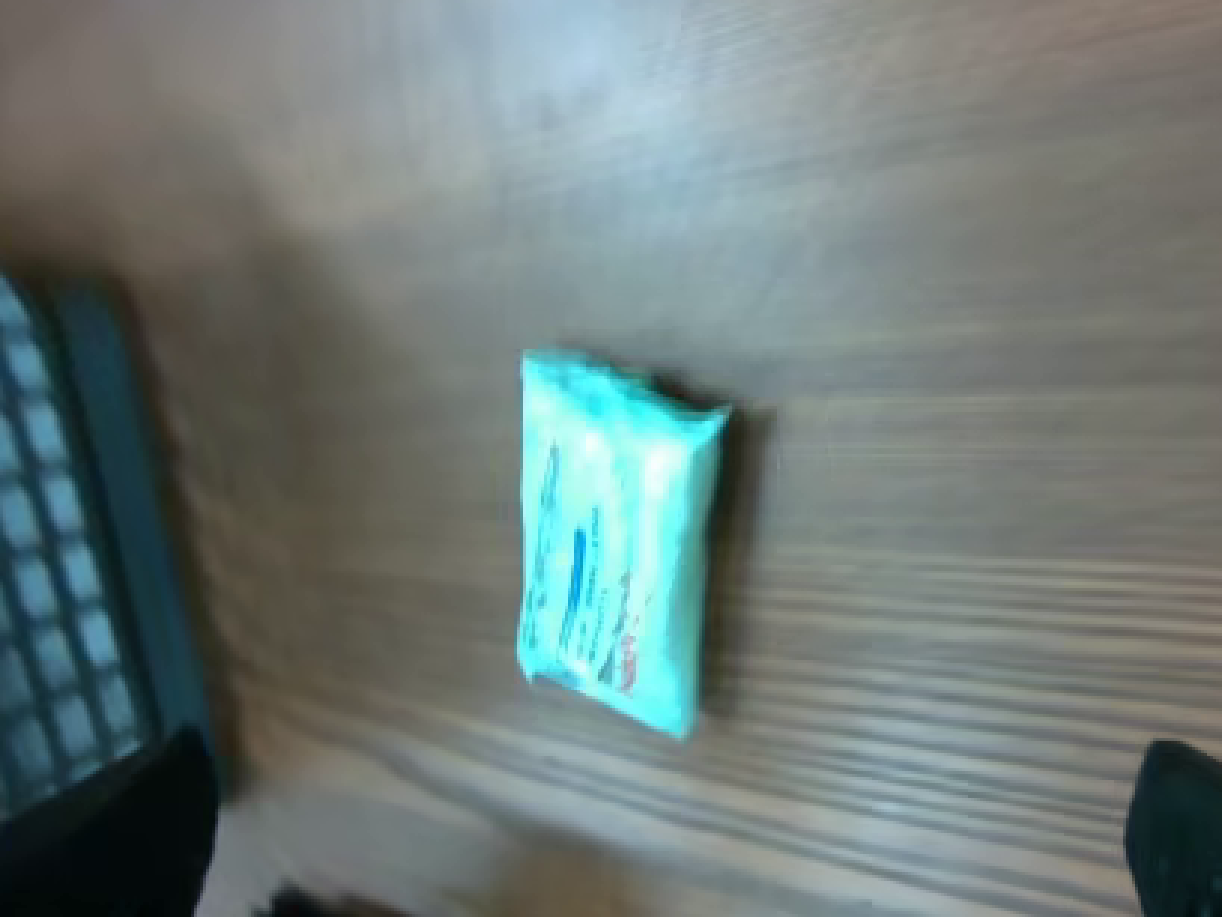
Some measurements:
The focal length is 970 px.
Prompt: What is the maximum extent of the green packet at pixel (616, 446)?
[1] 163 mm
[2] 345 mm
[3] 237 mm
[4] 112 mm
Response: [4]

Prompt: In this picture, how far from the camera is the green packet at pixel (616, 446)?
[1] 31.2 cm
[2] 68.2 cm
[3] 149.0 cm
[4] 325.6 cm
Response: [1]

